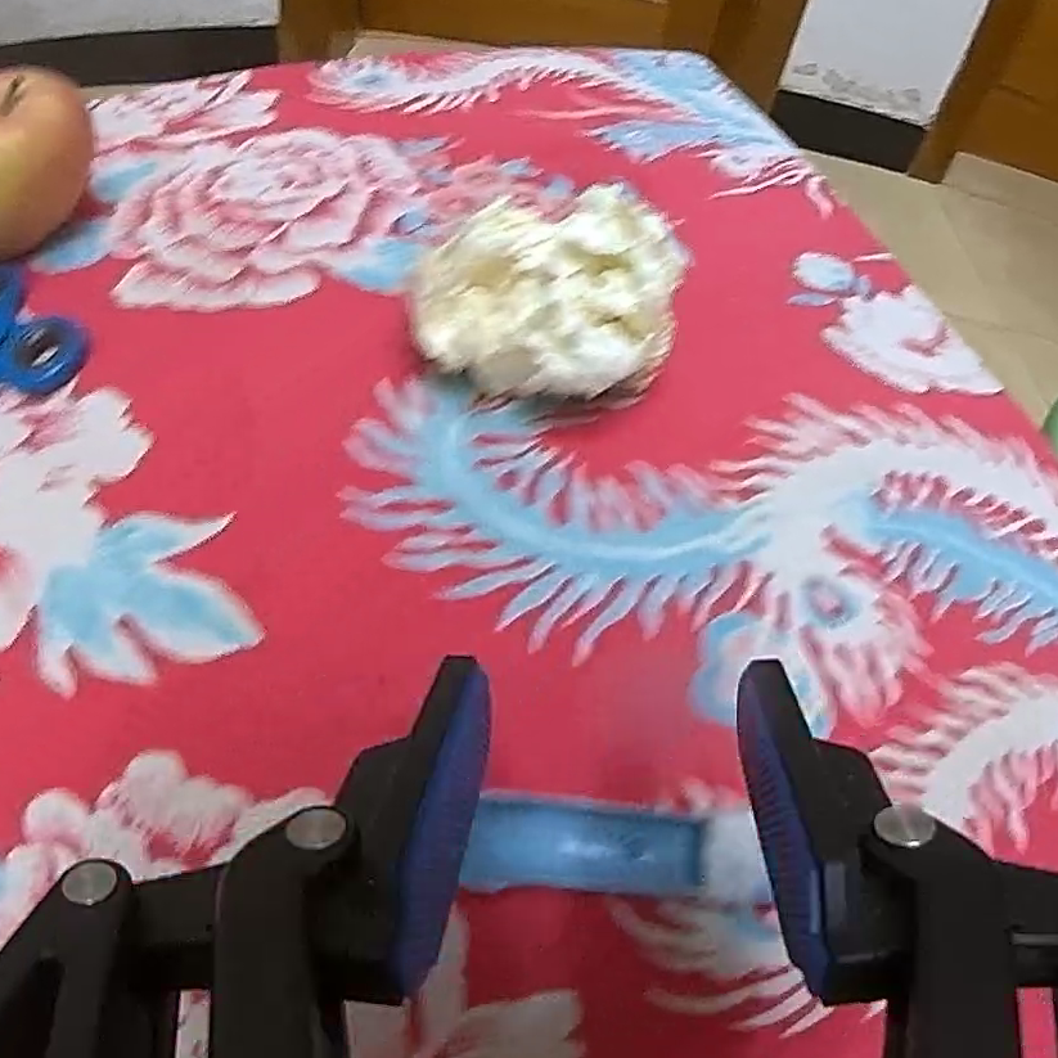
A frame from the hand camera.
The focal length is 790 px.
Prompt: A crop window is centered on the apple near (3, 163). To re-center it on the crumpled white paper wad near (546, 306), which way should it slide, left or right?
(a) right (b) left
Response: (a) right

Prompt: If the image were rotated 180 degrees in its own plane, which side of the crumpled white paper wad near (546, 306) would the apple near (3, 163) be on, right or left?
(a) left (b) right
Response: (b) right

